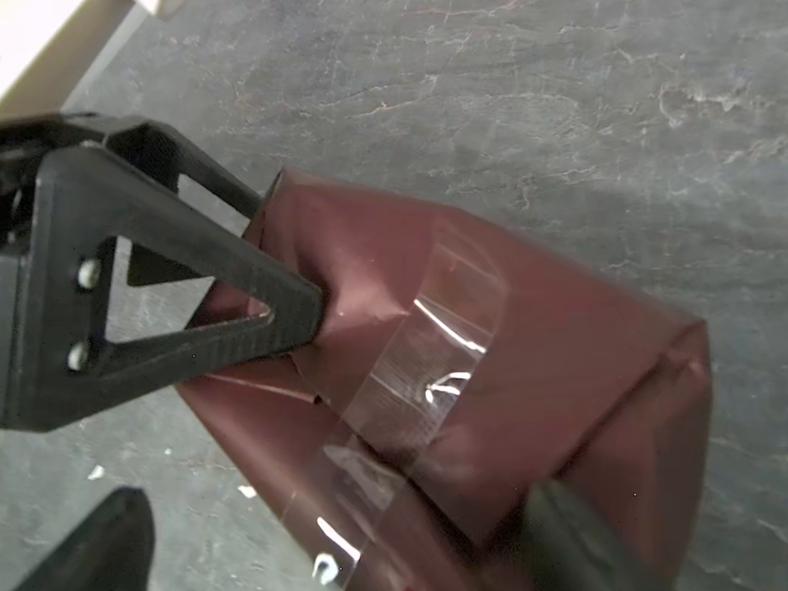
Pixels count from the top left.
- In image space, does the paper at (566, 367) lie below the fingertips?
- no
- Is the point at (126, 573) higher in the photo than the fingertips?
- no
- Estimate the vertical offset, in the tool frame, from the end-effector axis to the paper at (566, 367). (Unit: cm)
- up: 1.4 cm
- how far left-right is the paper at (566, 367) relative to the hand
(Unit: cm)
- right: 4.8 cm
